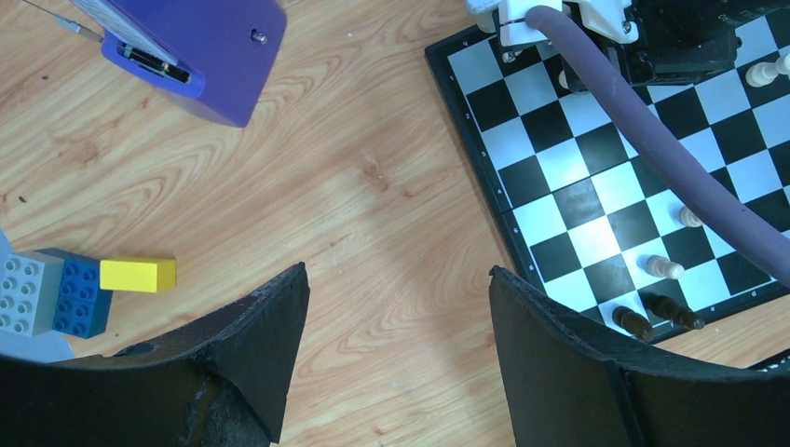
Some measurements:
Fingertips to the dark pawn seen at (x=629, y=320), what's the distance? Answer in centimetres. approx 22.9 cm
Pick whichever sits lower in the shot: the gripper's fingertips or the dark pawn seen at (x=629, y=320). In the shot, the dark pawn seen at (x=629, y=320) appears lower than the gripper's fingertips.
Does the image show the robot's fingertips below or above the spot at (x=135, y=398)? The robot's fingertips appear above the spot at (x=135, y=398) in the image.
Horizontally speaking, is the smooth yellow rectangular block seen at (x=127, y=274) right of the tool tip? No
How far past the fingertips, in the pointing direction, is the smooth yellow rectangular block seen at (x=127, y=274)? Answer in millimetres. The smooth yellow rectangular block seen at (x=127, y=274): 96 mm.
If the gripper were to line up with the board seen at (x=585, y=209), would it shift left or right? right
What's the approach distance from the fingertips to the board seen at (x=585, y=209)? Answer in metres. I'd say 0.126 m.
